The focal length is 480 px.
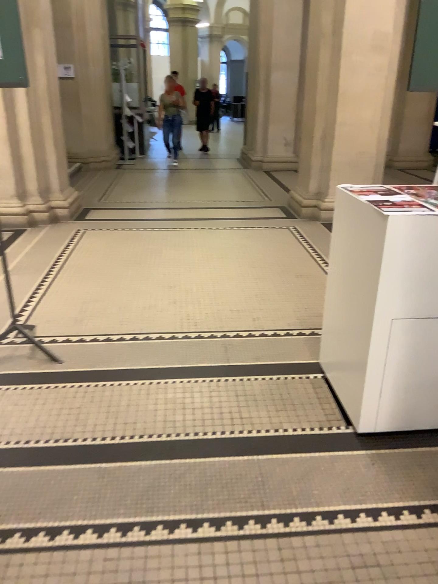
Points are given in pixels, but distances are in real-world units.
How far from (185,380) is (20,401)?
31.8 inches

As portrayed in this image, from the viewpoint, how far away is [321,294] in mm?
3637

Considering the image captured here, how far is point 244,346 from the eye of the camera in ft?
9.45

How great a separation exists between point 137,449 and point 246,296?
1736 millimetres

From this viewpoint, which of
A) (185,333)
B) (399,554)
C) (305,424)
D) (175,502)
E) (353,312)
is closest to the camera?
(399,554)

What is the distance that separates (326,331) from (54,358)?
150cm

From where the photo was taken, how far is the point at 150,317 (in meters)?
3.24

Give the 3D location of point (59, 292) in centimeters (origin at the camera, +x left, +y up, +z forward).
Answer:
(118, -5, 359)

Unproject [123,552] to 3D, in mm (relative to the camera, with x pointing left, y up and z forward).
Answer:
(310, -871, 1583)

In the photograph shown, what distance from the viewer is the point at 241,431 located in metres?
2.16

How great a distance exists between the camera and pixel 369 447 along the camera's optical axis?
2061 millimetres

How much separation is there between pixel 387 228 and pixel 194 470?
1197mm

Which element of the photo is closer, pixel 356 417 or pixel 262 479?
pixel 262 479

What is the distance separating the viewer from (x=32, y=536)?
1630 mm

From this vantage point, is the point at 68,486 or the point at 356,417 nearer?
the point at 68,486

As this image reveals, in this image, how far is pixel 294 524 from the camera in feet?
5.51

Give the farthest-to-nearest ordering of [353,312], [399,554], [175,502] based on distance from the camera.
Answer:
[353,312], [175,502], [399,554]

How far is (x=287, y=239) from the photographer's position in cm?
490

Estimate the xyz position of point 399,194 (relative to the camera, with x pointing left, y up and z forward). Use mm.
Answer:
(-789, 399, 2109)

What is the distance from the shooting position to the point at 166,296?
11.7 feet

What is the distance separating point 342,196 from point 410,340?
0.67 m

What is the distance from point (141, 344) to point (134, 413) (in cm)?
67

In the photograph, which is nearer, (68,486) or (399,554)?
(399,554)
